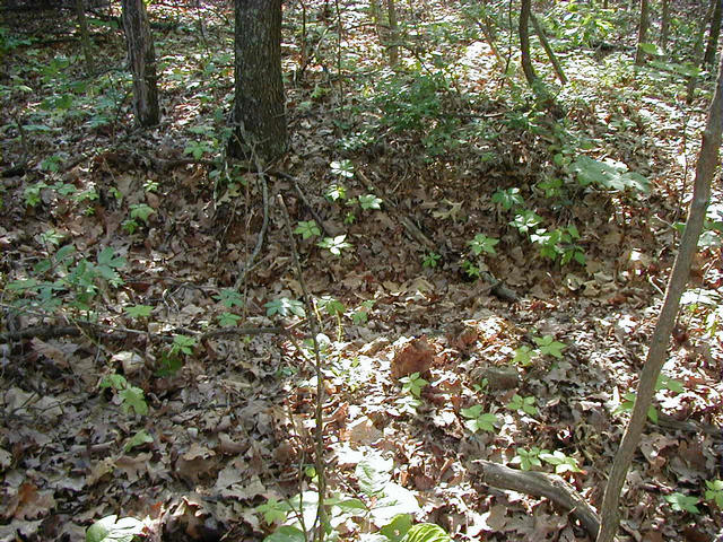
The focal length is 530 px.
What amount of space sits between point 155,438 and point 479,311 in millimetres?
2822

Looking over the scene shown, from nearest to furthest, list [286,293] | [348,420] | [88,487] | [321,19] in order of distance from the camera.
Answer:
[88,487]
[348,420]
[286,293]
[321,19]

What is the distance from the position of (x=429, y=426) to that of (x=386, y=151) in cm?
354

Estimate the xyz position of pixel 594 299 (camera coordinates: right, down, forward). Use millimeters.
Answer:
(2074, 256, 4715)

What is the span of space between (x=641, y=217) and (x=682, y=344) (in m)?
1.94

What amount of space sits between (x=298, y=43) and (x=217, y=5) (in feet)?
10.3

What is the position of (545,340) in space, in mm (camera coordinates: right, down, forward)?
(1283, 485, 3705)

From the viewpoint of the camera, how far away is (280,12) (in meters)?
5.30

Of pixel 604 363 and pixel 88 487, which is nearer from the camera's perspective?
pixel 88 487

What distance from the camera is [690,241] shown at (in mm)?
1832

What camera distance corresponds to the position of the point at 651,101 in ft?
21.7

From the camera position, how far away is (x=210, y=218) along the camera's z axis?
5.47 m

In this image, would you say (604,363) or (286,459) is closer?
(286,459)

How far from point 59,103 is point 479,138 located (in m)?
4.66

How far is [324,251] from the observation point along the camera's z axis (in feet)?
17.6

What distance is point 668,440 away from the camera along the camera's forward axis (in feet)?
10.5

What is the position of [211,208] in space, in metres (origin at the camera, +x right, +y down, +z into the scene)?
(-1.56, -0.65, 5.51)

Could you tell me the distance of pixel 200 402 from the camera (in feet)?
11.6

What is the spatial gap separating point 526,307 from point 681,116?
3.81 meters

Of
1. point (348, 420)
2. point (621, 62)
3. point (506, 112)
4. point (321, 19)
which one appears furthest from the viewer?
point (321, 19)

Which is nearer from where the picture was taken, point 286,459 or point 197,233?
point 286,459

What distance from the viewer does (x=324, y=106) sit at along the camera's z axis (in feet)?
22.5

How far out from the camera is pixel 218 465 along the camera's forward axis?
3.11 m
